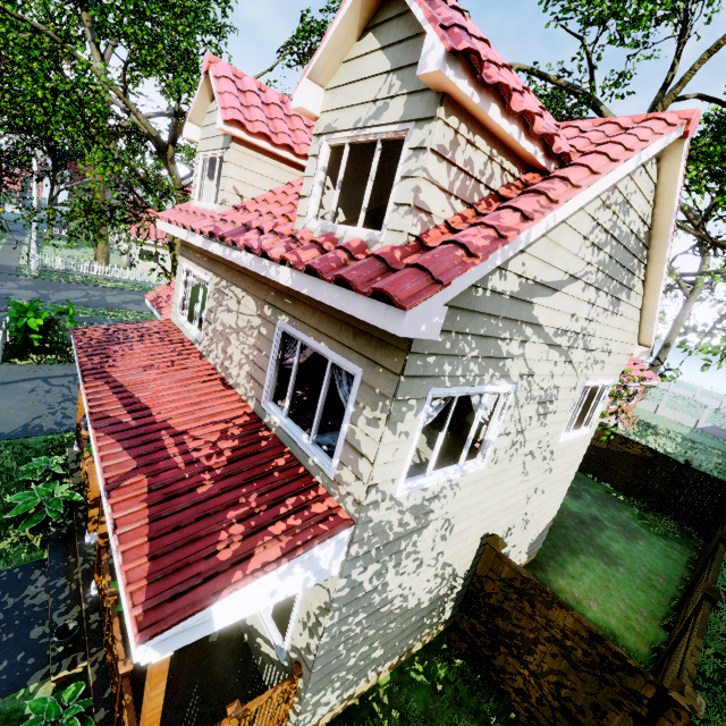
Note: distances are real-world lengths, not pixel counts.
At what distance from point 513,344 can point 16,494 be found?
9.74 meters

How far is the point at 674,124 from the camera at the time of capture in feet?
15.6

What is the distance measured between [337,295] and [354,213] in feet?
8.21

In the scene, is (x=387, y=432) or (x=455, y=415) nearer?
(x=387, y=432)

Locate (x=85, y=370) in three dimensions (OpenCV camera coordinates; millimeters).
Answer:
(-4993, 133, 6535)

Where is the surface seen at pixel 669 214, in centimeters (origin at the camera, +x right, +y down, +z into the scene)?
(508, -245, 601)

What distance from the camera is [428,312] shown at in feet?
9.75

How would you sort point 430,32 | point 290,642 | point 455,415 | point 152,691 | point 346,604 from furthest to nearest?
1. point 455,415
2. point 290,642
3. point 346,604
4. point 152,691
5. point 430,32

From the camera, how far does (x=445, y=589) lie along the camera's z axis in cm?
650

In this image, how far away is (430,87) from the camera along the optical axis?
319cm

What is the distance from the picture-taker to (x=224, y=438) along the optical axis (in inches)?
199

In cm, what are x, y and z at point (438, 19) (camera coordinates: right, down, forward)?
(60, -273, 289)

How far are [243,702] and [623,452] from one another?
17008mm

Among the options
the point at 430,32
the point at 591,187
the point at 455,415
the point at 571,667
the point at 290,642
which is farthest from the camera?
the point at 455,415

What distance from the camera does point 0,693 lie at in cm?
487

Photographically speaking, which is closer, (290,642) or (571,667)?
(290,642)

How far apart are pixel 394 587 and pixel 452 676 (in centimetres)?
301

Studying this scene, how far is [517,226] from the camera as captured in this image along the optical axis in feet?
11.2

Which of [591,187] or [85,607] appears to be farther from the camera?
[85,607]

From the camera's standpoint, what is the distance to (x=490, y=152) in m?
3.80

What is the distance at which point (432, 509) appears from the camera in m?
5.03

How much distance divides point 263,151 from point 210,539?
685 centimetres

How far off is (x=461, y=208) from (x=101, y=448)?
5250 mm
